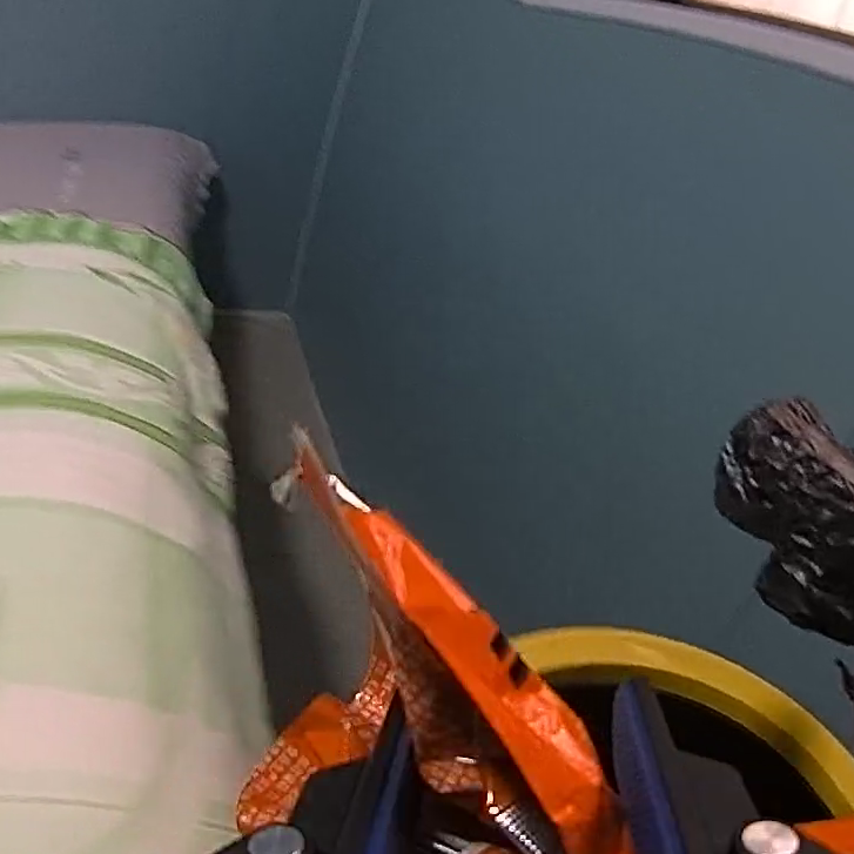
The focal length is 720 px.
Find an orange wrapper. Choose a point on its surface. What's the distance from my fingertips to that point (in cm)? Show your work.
Where the fingertips would meet: at (516, 717), depth: about 13.1 cm
Orange wrapper: at (475, 698), depth: about 9.6 cm
Forward = object depth - fingertip depth = 9.6 - 13.1 = -3.5 cm
Right of the fingertips: about -0.5 cm
Down from the fingertips: about -1.2 cm
Distance = sqrt(forward^2 + right^2 + down^2) = sqrt((-3.5)^2 + (-0.5)^2 + (-1.2)^2) = 3.7 cm
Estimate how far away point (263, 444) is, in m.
1.289
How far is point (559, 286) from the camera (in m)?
0.665
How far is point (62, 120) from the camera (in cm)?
114.3
